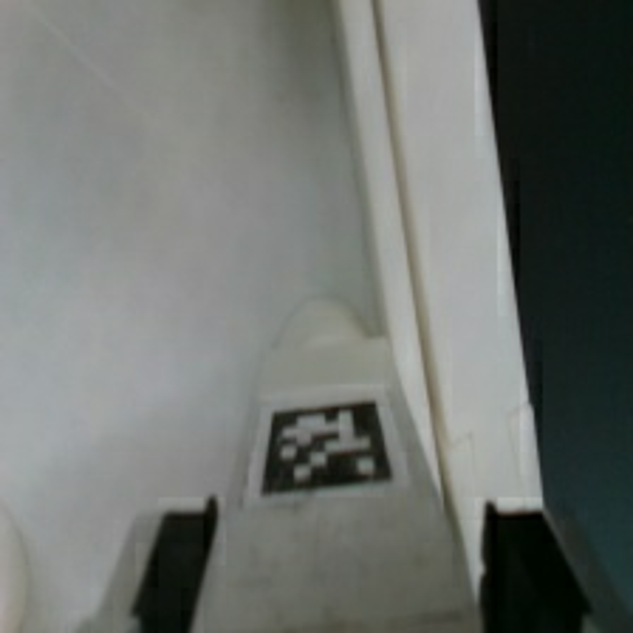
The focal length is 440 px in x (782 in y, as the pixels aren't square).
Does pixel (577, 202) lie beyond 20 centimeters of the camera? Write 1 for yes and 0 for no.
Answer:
0
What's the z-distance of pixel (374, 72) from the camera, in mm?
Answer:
101 millimeters
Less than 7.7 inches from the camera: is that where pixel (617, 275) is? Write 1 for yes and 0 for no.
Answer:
1
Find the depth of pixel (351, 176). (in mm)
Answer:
129 millimeters
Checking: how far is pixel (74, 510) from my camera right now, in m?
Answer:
0.140 meters
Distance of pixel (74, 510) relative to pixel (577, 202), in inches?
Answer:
6.4 inches
